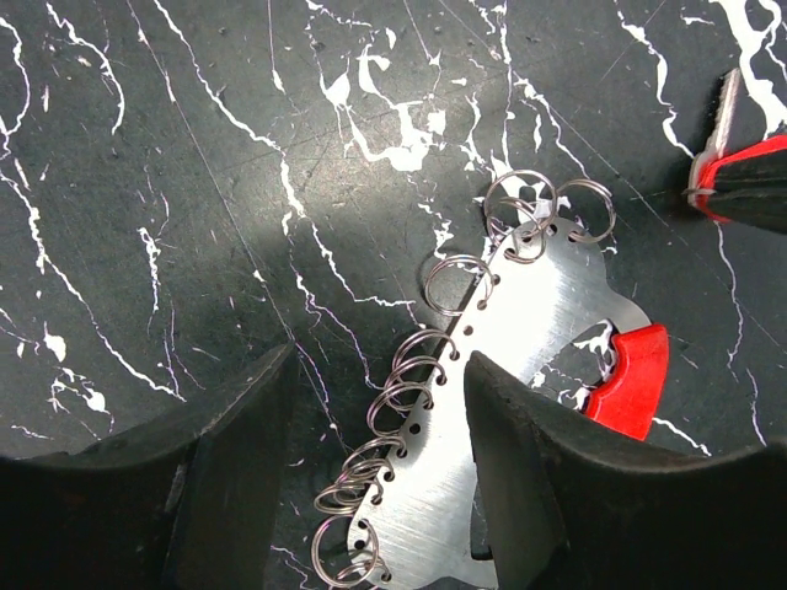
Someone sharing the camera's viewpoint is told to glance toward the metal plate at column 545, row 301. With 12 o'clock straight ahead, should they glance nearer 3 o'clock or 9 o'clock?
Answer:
3 o'clock.
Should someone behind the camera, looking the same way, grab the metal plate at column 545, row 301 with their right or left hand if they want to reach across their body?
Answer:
Left.
